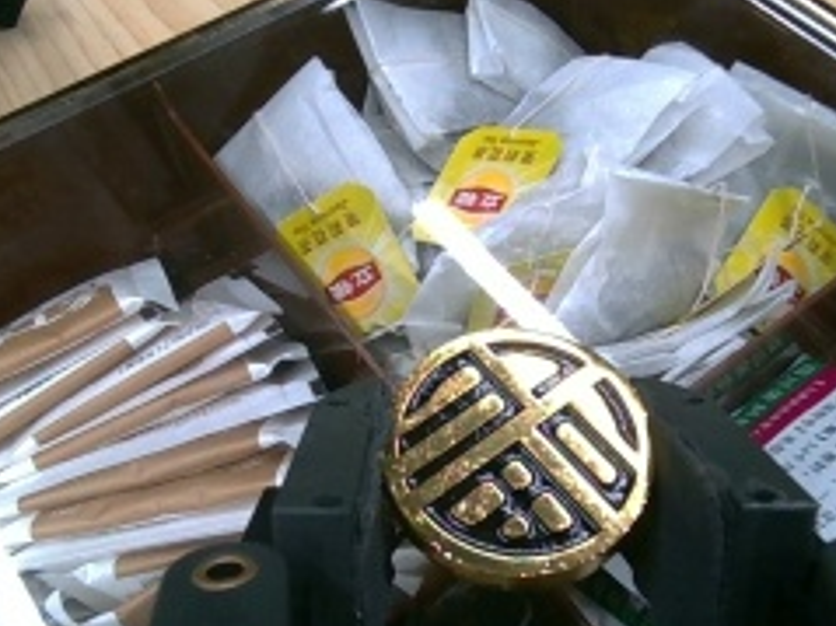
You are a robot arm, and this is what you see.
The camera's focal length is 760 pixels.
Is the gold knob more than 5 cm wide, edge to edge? No
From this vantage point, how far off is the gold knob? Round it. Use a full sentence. Seen from the camera, the gold knob lies at a depth of 9 cm.
